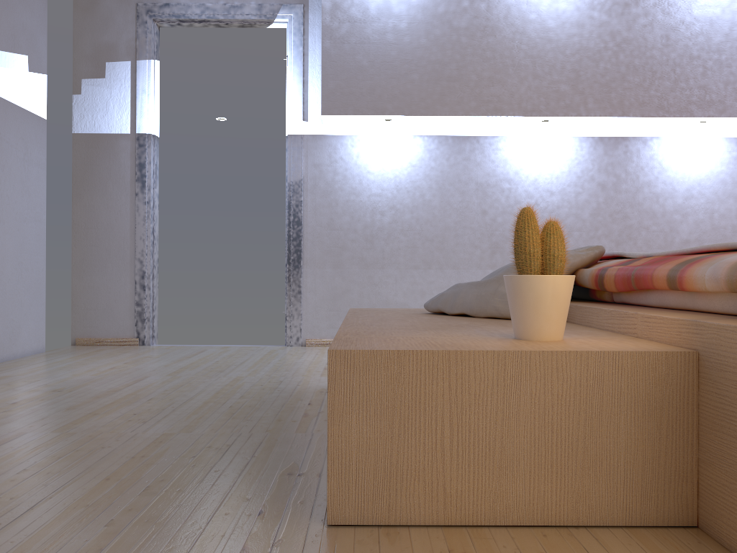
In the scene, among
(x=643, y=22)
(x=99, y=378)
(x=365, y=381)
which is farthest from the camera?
(x=643, y=22)

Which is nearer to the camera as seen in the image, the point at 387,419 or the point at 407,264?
the point at 387,419

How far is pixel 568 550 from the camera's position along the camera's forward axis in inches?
39.8

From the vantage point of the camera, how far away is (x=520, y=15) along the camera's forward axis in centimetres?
373

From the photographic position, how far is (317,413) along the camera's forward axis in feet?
6.61

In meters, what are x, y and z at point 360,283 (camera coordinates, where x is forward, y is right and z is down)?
(3.94, -0.05, 0.04)

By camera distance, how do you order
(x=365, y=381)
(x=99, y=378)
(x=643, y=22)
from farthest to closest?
(x=643, y=22) > (x=99, y=378) > (x=365, y=381)

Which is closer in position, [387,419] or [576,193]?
[387,419]

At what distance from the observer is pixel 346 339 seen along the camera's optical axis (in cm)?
128

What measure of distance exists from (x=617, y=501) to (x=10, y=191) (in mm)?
3204

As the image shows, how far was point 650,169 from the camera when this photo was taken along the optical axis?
395cm

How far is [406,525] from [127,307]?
10.6ft

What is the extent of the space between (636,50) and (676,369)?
3188 millimetres

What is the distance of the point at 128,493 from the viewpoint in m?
1.26

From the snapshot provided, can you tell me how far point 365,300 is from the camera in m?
3.94

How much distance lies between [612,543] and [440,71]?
3.15 metres

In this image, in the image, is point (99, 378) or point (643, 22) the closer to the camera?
point (99, 378)

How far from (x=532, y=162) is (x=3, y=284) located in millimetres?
3031

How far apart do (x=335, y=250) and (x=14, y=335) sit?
5.93 ft

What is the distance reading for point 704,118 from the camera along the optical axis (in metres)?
3.75

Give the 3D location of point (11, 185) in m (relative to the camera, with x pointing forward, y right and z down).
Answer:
(3.24, -1.82, -0.46)

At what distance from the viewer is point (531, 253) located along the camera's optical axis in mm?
1289

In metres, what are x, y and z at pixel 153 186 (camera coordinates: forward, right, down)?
(3.97, -1.34, -0.56)
